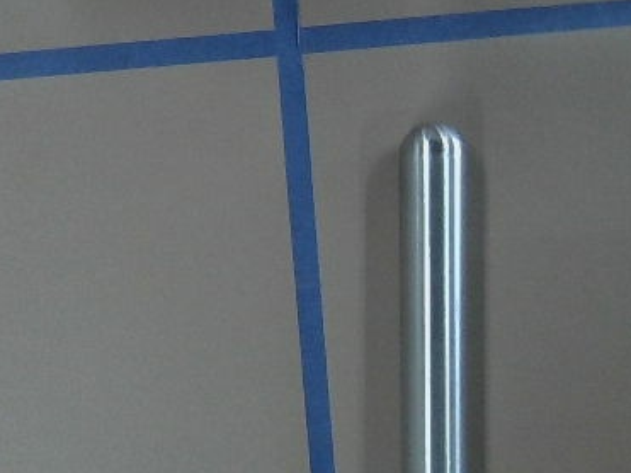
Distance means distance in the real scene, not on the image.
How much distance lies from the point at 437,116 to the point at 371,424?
12.4 cm

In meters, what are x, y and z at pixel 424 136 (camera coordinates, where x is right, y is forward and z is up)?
(0.039, 0.296, 0.036)

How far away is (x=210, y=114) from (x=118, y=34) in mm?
45

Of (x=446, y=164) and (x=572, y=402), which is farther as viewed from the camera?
(x=572, y=402)

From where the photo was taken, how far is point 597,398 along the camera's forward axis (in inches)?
12.67

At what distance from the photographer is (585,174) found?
0.316 m

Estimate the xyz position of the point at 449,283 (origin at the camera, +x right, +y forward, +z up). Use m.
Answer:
(0.050, 0.298, -0.018)

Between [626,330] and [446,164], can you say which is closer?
[446,164]

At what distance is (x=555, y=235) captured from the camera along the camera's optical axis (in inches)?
12.47

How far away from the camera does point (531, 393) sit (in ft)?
1.049

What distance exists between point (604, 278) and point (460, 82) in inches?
3.76

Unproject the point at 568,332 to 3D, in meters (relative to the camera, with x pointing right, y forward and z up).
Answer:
(0.100, 0.319, -0.038)

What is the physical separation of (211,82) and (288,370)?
116 mm

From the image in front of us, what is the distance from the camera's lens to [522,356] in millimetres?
319

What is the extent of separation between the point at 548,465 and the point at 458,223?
108 millimetres

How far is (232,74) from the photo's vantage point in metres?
0.304

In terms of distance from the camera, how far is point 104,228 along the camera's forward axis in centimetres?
30.4

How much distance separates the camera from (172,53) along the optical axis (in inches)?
11.88

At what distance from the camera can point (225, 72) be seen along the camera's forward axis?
0.304 meters

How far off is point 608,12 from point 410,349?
14.7 centimetres
